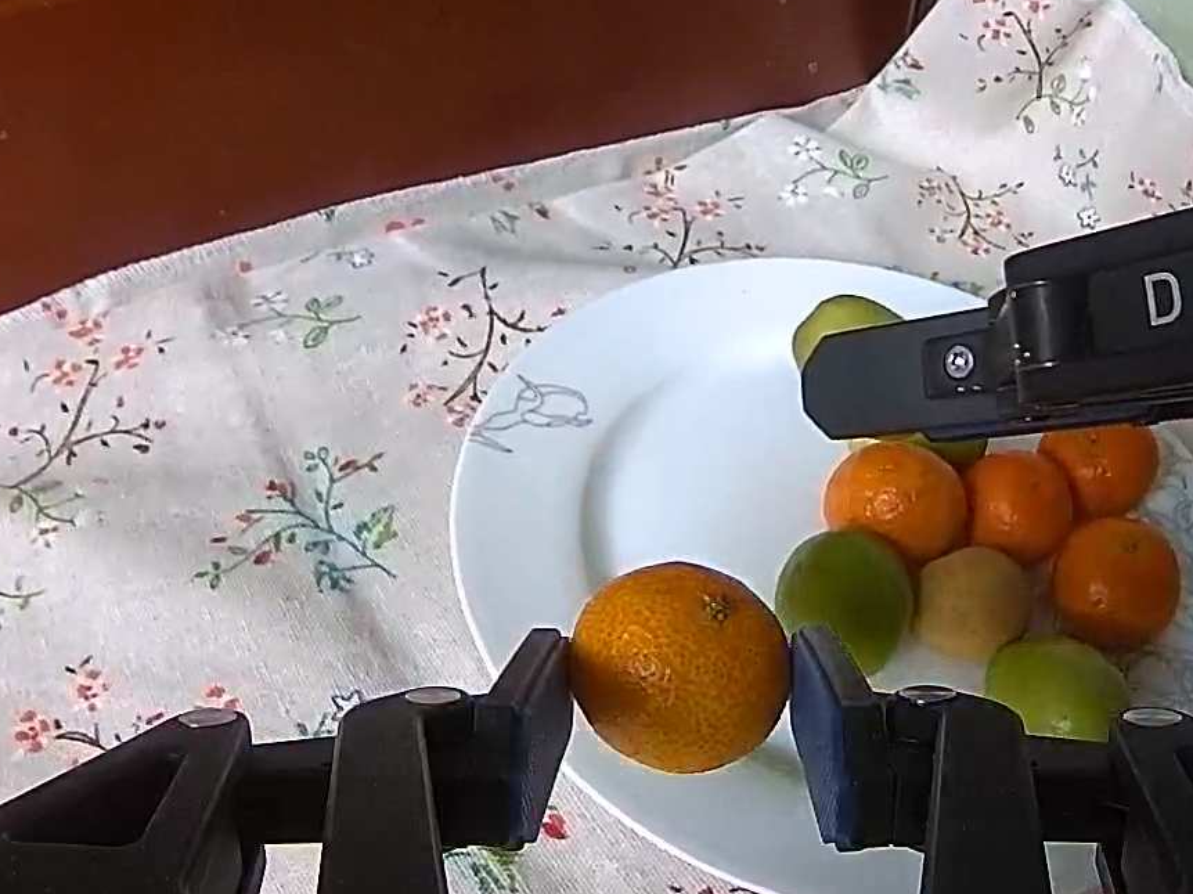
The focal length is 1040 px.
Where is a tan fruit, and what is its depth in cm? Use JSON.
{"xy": [970, 598], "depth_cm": 21.7}
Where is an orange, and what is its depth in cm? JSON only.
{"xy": [678, 666], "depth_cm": 14.2}
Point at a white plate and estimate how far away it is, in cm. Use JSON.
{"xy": [660, 444], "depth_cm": 26.8}
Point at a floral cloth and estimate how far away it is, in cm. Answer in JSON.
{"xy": [64, 497], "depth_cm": 22.8}
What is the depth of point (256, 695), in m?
0.201
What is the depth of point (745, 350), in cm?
29.7
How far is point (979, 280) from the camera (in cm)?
35.5
